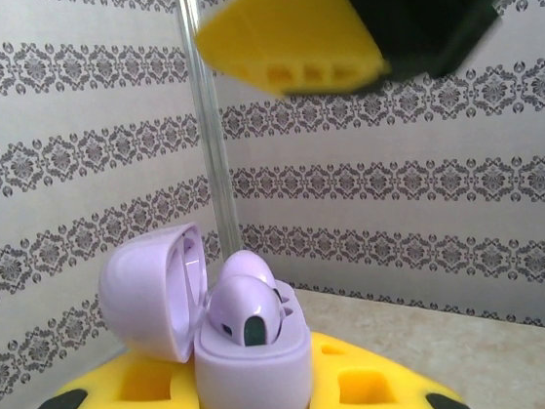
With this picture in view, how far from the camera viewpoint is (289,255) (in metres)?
0.855

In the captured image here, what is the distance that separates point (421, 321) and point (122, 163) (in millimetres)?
573

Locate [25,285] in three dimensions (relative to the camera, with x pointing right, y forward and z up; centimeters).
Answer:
(-36.0, 53.5, -11.8)

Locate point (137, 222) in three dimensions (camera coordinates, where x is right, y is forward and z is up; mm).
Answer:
(-252, 706, -33)

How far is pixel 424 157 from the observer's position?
0.648 metres

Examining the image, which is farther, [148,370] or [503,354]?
[503,354]

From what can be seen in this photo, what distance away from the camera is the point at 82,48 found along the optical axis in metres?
0.607

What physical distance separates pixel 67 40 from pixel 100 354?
0.519 metres

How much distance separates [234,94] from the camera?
0.801m

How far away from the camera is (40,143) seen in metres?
0.552

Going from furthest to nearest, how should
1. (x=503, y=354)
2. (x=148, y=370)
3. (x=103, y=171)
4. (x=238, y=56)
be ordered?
1. (x=103, y=171)
2. (x=503, y=354)
3. (x=238, y=56)
4. (x=148, y=370)

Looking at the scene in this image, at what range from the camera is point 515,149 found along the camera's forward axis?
22.84 inches

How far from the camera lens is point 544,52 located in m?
0.530

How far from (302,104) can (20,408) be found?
67.1 cm

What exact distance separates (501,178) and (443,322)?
240 mm

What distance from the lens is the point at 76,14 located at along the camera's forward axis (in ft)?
1.957

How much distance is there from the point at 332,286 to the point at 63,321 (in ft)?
1.687

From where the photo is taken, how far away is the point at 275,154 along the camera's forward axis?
2.611 ft

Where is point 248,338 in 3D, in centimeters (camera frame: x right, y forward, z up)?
(-0.4, 6.1, -2.2)

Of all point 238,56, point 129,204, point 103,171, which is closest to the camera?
point 238,56

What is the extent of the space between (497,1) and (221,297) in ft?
0.398

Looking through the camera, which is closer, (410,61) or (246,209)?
(410,61)

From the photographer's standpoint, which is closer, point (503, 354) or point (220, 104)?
point (503, 354)
